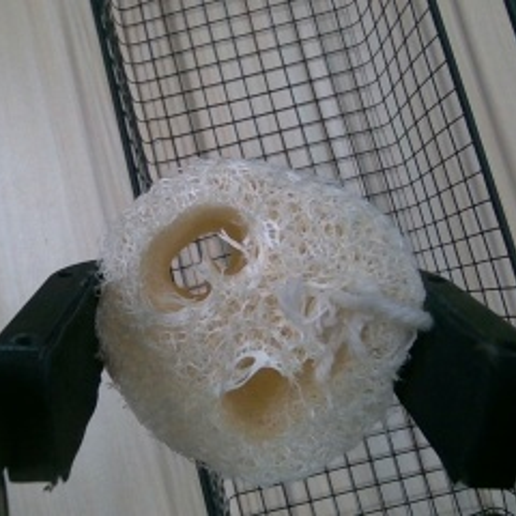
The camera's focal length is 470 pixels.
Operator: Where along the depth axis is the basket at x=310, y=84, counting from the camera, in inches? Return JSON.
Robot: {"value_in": 11.1}
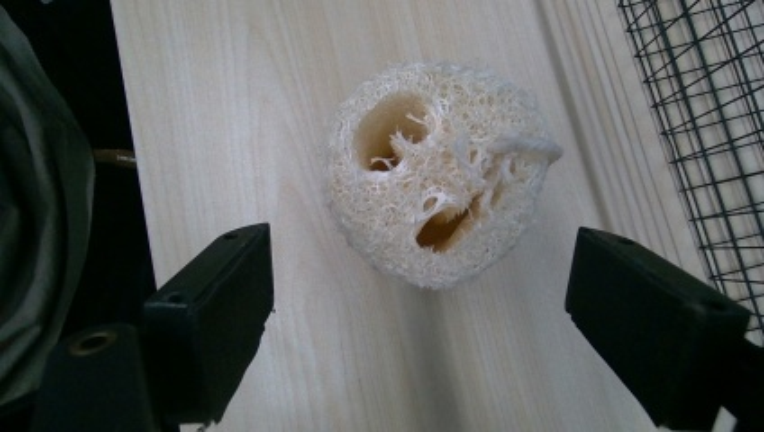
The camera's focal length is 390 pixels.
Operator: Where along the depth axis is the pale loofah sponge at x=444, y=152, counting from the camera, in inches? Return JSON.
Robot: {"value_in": 4.0}
